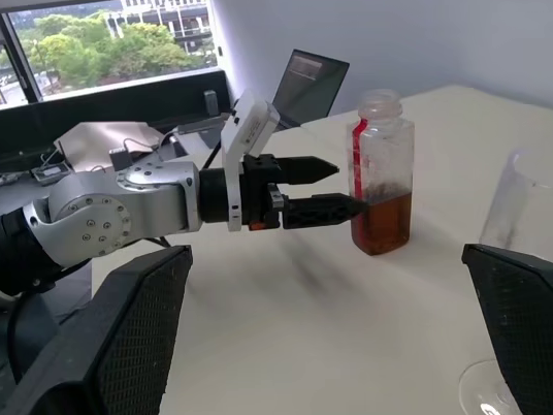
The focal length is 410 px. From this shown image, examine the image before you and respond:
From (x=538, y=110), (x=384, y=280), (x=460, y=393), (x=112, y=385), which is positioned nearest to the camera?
(x=112, y=385)

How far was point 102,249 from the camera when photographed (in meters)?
0.311

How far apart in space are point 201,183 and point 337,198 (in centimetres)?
11.1

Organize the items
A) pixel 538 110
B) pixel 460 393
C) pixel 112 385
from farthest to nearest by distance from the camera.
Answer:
pixel 538 110
pixel 460 393
pixel 112 385

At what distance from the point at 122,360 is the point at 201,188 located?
0.272 m

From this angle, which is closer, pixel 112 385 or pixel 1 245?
pixel 112 385

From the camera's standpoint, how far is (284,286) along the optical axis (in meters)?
0.382

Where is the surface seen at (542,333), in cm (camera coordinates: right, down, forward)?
(4.8, 2.3, 7.1)

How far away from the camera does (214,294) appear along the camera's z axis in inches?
15.12

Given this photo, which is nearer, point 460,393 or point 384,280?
point 460,393

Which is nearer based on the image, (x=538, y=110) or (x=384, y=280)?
(x=384, y=280)

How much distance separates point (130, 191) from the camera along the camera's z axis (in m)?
0.305

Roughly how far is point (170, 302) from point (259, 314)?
0.921 ft

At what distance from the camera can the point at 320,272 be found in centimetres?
39.4

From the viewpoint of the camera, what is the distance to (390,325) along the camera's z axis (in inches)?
12.81

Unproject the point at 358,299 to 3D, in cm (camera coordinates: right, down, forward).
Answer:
(7.2, 8.1, 35.5)

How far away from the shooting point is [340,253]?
41.5 centimetres

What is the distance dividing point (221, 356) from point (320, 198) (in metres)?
0.148

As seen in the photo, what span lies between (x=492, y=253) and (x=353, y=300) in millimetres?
274

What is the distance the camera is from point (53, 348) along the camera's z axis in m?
0.061

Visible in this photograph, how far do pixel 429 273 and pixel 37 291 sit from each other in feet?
1.089

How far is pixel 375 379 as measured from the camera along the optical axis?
284 mm

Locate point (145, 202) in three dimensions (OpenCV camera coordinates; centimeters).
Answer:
(-9.8, -0.3, 31.0)
